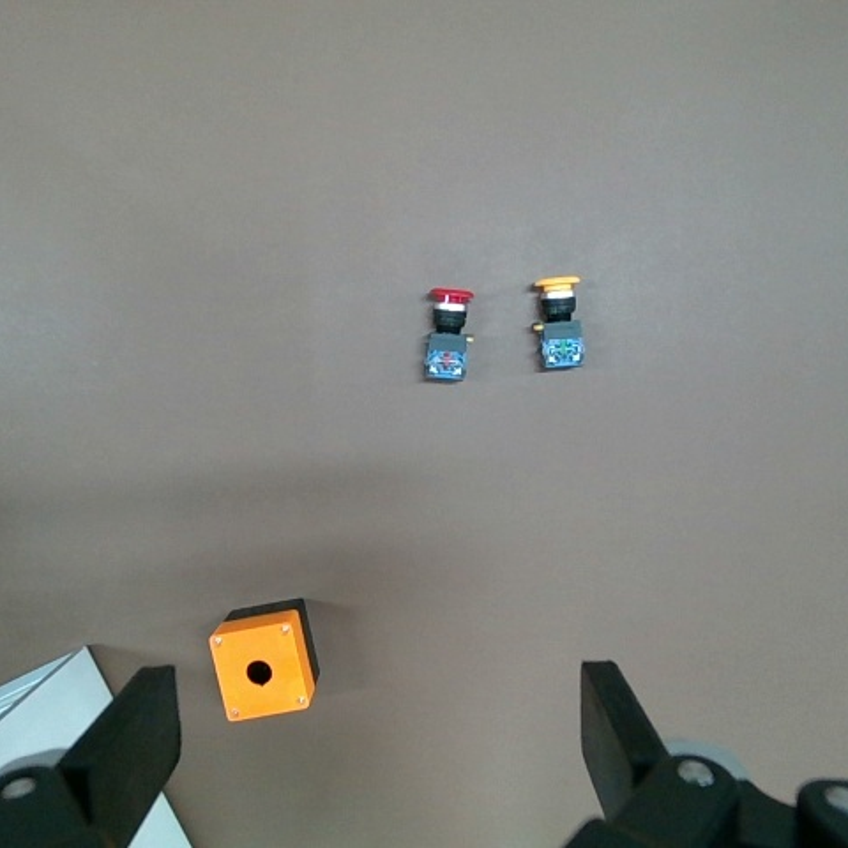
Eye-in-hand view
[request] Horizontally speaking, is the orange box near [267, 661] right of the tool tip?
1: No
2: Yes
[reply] 1
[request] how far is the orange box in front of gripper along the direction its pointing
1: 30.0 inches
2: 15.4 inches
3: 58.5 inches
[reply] 2
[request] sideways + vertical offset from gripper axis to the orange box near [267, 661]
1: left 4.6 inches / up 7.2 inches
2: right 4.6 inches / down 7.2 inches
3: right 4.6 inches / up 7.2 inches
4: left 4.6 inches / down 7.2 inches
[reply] 4
